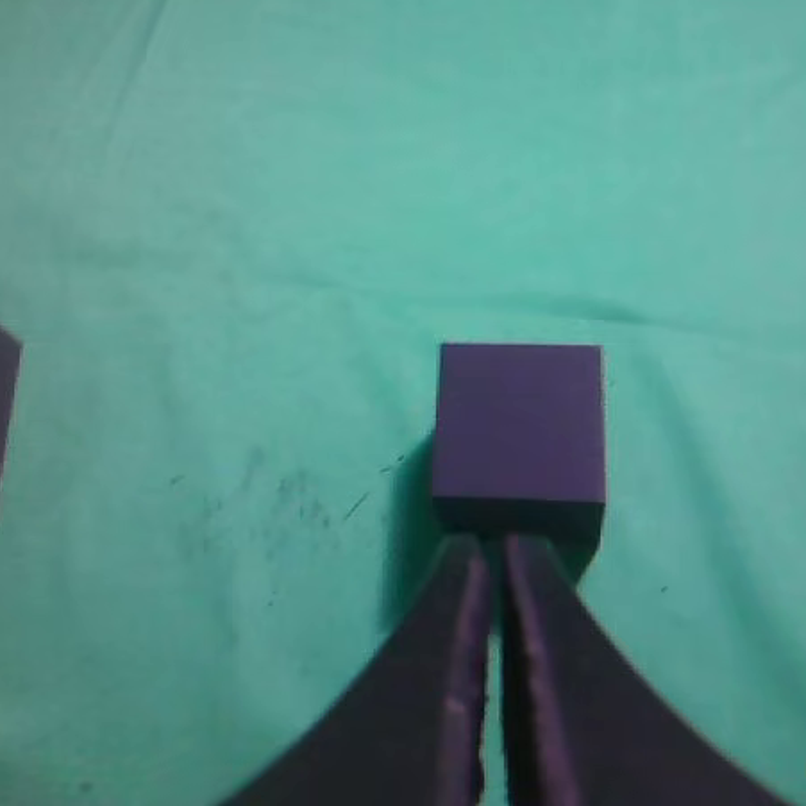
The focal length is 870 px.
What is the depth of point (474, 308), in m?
0.360
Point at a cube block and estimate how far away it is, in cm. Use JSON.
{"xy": [520, 422], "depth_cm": 27.8}
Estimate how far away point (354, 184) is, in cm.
39.4
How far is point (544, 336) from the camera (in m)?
0.352
